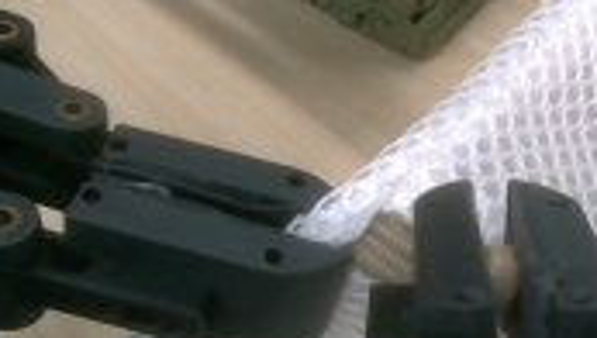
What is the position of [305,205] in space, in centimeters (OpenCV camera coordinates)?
(0.1, 0.5, 10.6)

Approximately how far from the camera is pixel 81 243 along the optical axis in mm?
110

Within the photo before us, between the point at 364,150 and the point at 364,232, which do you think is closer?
the point at 364,232

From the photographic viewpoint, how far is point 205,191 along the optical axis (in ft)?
0.414

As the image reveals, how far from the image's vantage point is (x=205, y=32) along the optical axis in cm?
33.2

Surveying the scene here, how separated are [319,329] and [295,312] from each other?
0.035 feet

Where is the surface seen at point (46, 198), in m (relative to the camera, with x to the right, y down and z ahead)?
(-0.042, 0.005, 0.135)

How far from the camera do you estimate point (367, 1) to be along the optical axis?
0.833ft

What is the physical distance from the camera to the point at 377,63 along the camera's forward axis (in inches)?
10.77

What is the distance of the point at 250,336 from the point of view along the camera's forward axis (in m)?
0.117

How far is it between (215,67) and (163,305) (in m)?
0.212

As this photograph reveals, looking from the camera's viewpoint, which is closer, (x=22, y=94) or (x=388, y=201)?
(x=388, y=201)

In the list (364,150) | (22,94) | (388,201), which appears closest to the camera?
(388,201)

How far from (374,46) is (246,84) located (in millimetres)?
53

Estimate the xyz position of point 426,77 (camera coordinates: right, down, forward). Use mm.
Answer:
(45, -32, 259)

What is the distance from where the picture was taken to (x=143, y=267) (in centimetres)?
11.2

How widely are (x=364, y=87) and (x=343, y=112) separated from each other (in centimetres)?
1.2

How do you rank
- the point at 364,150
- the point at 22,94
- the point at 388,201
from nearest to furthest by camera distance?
the point at 388,201, the point at 22,94, the point at 364,150

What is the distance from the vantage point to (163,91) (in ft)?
1.058

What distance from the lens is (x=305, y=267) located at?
0.364 ft

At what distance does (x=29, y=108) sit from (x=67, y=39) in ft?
0.878

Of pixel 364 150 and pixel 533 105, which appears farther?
pixel 364 150

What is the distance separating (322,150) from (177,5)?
129 mm
